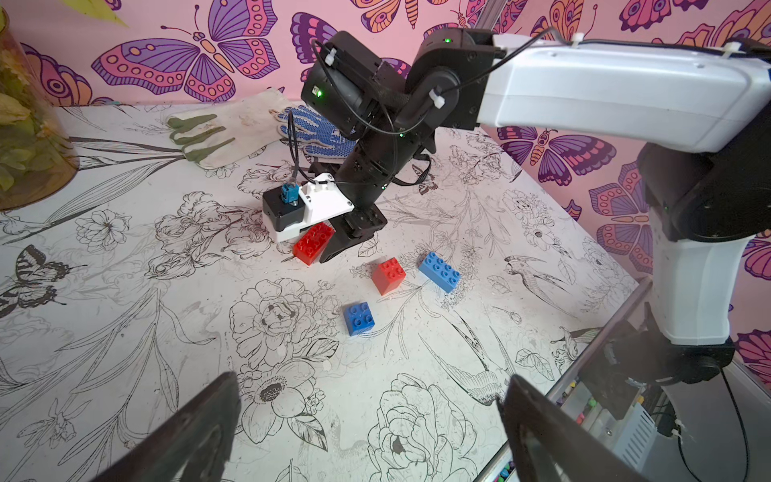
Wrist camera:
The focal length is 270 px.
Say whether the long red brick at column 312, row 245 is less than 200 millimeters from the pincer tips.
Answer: No.
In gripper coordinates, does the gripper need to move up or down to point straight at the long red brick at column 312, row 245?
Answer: Down.
